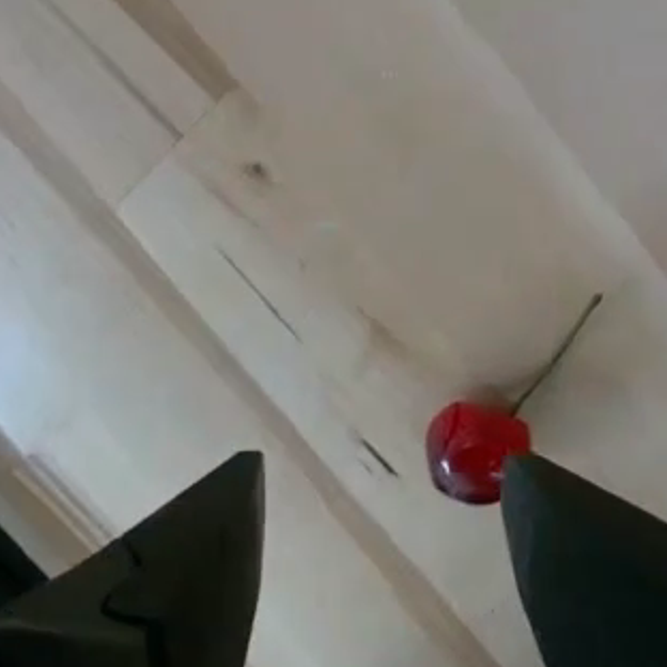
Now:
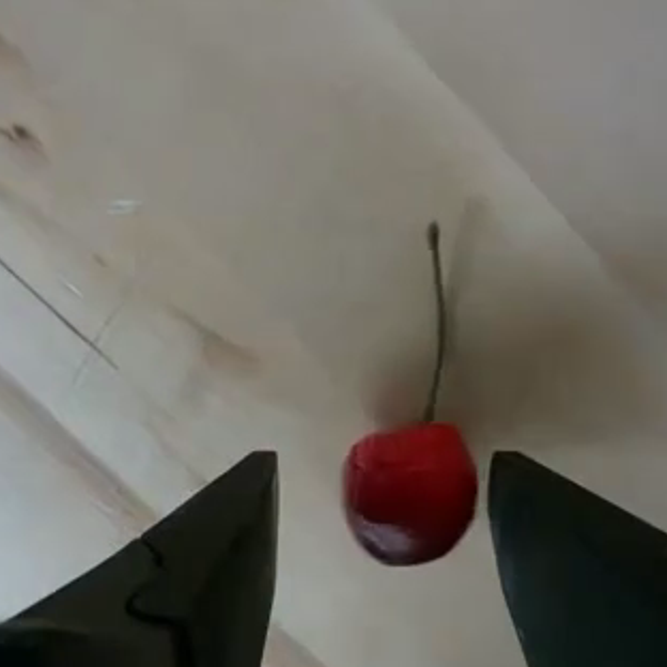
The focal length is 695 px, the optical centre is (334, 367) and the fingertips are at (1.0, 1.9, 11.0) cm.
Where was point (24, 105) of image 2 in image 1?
[263, 151]
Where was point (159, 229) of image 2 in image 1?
[350, 247]
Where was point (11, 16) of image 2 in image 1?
[260, 79]
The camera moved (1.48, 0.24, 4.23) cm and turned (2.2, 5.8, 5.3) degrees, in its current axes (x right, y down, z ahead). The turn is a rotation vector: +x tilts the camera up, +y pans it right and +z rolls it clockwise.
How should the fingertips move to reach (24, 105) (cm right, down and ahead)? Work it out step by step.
In image 1: (263, 151)
Lens distortion: small
Without the rotation = (263, 151) rotated by (-2.2, -5.8, -5.3) degrees = (174, 187)
Parallax in x = 174 − 24 = 150 px
Pixels from centre = 174 − 334 = -160 px
Depth = (focal length × move right − pixels from centre × move ahead) / parallax = (695 × 1.48 − (-160) × 4.23) / 150 = (1028.6 − (-676.8)) / 150 = 1705.4 / 150 = 11.4 cm
Right of the camera = (x − centre x) × depth / focal length = (24 − 334) × 11.4 / 695 = -5.1 cm
Down from the camera = (y − centre y) × depth / focal length = (105 − 367) × 11.4 / 695 = -4.3 cm
From the fingertips = (right, down, depth) − fingertips = (-5.1, -4.3, 11.4) − (1.0, 1.9, 11.0) = (-6.1, -6.2, 0.4) cm
Is that point where the fingertips would close? no
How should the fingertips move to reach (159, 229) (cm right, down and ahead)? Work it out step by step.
In image 1: (350, 247)
Lens distortion: small
Without the rotation = (350, 247) rotated by (-2.2, -5.8, -5.3) degrees = (270, 276)
Parallax in x = 270 − 159 = 111 px
Pixels from centre = 270 − 334 = -64 px
Depth = (focal length × move right − pixels from centre × move ahead) / parallax = (695 × 1.48 − (-64) × 4.23) / 111 = (1028.6 − (-270.72)) / 111 = 1299.32 / 111 = 11.7 cm
Right of the camera = (x − centre x) × depth / focal length = (159 − 334) × 11.7 / 695 = -2.9 cm
Down from the camera = (y − centre y) × depth / focal length = (229 − 367) × 11.7 / 695 = -2.3 cm
From the fingertips = (right, down, depth) − fingertips = (-2.9, -2.3, 11.7) − (1.0, 1.9, 11.0) = (-3.9, -4.2, 0.7) cm
Is that point where the fingertips would close? no
